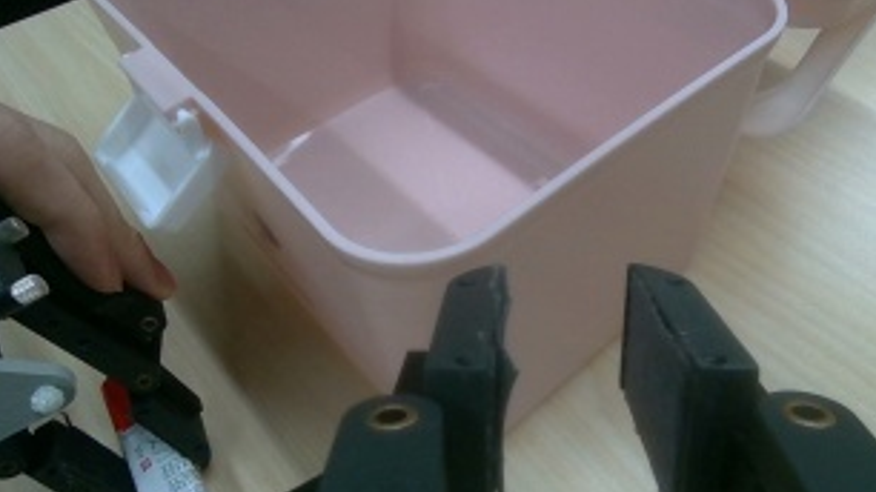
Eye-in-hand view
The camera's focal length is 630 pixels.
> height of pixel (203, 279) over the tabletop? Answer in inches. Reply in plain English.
Its height is 0.0 in.
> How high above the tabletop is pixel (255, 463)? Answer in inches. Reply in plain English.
Its height is 0.0 in.
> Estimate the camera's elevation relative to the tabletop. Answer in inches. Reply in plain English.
It's 9.2 in up.
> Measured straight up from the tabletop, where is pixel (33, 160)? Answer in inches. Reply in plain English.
Its height is 4.7 in.
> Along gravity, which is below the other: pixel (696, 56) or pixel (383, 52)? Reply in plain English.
It's pixel (383, 52).
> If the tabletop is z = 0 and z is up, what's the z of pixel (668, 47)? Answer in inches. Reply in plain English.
Its height is 3.7 in.
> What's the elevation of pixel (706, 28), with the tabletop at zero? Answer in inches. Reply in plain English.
Its height is 4.2 in.
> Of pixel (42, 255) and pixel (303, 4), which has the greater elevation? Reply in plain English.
Pixel (42, 255) is higher.
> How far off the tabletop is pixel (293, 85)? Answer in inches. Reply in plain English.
Its height is 1.2 in.
